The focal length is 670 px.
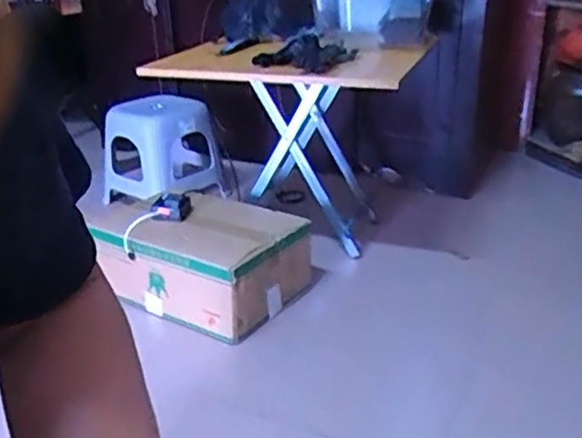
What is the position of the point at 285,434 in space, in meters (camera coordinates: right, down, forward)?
(-0.010, 0.384, 1.191)

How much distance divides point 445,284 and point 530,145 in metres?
1.097

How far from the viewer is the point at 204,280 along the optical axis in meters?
1.337

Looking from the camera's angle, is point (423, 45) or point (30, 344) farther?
point (423, 45)

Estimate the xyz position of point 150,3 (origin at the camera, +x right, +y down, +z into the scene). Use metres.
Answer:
(-0.443, -0.679, 2.109)

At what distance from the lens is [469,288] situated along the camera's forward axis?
5.660 feet

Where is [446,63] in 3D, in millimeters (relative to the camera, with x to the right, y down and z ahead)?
(434, -432, 1864)

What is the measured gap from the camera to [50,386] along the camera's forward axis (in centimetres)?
34.2

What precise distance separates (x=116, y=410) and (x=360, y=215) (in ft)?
4.968

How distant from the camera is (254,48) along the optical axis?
1.649 meters

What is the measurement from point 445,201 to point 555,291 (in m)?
0.503

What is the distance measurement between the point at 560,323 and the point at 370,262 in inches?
19.41

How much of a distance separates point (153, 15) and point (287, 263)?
3.623 feet

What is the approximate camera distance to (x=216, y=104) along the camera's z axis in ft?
7.741

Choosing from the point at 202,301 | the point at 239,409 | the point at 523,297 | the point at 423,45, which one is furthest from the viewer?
the point at 523,297

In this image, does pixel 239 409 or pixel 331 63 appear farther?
pixel 331 63

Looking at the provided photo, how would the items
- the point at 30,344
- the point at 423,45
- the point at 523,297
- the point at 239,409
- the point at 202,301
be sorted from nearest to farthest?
the point at 30,344 → the point at 239,409 → the point at 202,301 → the point at 423,45 → the point at 523,297

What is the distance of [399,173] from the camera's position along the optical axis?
2.129 m

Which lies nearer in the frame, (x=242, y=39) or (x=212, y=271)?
(x=212, y=271)

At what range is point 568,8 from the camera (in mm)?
2064

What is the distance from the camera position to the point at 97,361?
36.1 centimetres

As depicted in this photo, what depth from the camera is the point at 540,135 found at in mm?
2468

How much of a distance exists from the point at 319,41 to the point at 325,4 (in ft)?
1.053
